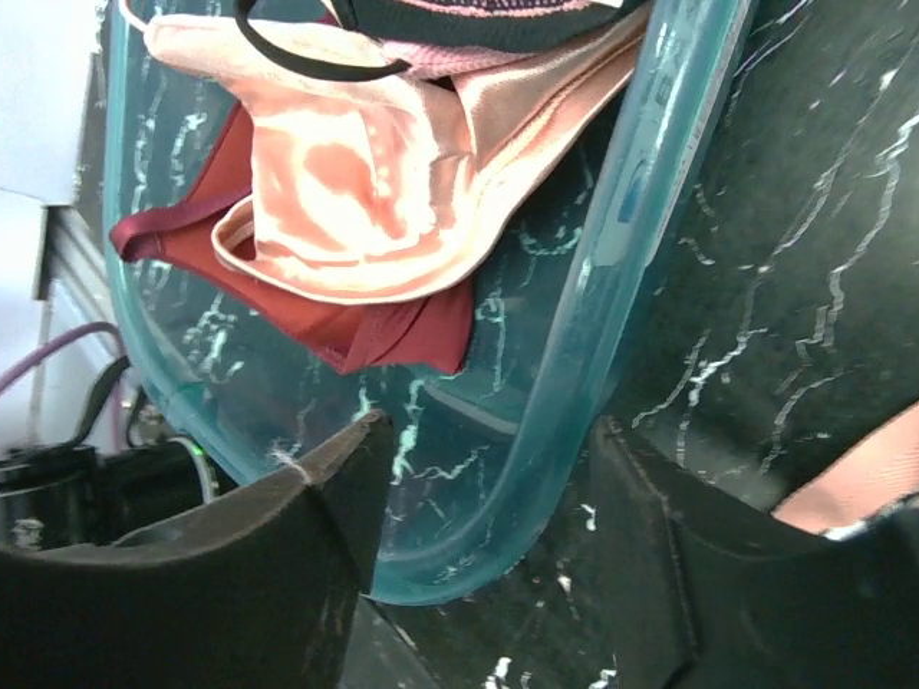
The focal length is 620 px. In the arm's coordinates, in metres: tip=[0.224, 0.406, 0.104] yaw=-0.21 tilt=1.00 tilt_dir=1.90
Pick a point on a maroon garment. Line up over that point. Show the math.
Maroon garment: pixel (415, 330)
Where the gripper would land: (532, 414)
Gap right in the picture ~ -0.092 m
Gap up in the picture ~ 0.019 m
Picture right, in the arm's axes = (cos(yaw), sin(yaw)) = (cos(-0.21), sin(-0.21)) = (0.978, -0.208)
Picture up, in the arm's axes = (-sin(yaw), cos(yaw)) = (0.208, 0.978)
Move = gap right * picture right + gap up * picture up = -0.092 * (0.978, -0.208) + 0.019 * (0.208, 0.978) = (-0.086, 0.038) m
Goal = tip + move = (0.224, 0.406) + (-0.086, 0.038) = (0.138, 0.444) m
Length of the move = sqrt((-0.086)**2 + 0.038**2) = 0.094 m
Lined up to begin with (within 0.02 m)? 0.094 >= 0.02, so no
